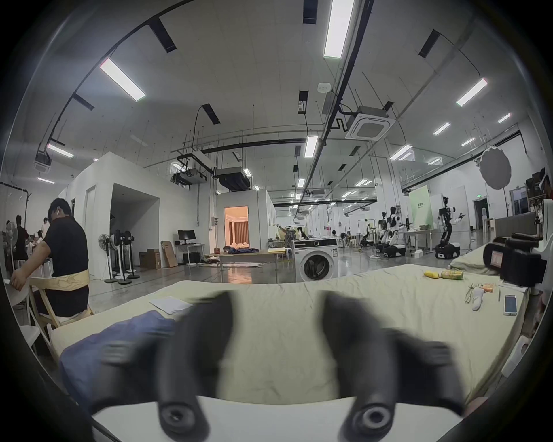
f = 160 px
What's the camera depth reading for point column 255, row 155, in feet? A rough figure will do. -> 27 ft
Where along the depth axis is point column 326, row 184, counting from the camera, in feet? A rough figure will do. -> 31 ft
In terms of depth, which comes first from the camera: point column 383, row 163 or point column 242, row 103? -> point column 242, row 103
